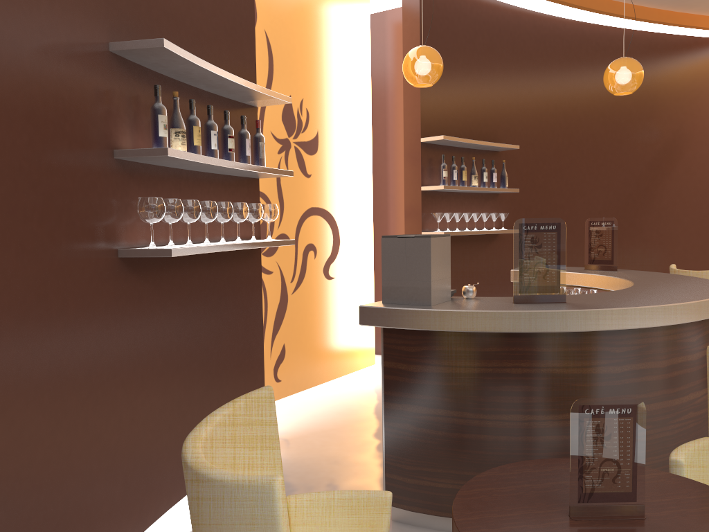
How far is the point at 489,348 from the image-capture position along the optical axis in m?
2.84

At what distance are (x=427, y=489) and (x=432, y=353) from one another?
0.67 m

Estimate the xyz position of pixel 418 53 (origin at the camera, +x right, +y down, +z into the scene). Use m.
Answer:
(0.45, -1.51, 4.36)

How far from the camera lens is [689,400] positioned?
3089mm

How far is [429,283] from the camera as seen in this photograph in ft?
9.68

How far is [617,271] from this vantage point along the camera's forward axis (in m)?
4.75

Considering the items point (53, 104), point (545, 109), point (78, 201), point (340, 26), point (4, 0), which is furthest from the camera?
point (545, 109)

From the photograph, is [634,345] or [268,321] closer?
[634,345]

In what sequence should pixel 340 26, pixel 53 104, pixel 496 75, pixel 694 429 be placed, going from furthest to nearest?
pixel 496 75 → pixel 340 26 → pixel 694 429 → pixel 53 104

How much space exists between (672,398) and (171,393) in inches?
97.4

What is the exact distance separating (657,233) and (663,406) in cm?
548

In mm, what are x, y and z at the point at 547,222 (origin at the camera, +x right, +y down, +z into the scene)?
(935, -210, 2979)

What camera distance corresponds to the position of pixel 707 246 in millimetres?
8061

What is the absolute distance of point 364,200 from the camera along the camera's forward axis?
629 centimetres

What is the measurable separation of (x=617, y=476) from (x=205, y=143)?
7.97 ft

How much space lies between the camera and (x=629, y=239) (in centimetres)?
765

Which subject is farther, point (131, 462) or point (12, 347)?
point (131, 462)

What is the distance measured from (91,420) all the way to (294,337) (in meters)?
3.04

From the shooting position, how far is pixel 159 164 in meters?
2.91

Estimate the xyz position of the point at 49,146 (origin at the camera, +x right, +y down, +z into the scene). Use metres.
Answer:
(-1.08, -0.42, 2.18)

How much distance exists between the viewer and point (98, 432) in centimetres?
248

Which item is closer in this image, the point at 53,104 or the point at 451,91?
the point at 53,104

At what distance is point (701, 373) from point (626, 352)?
604 mm
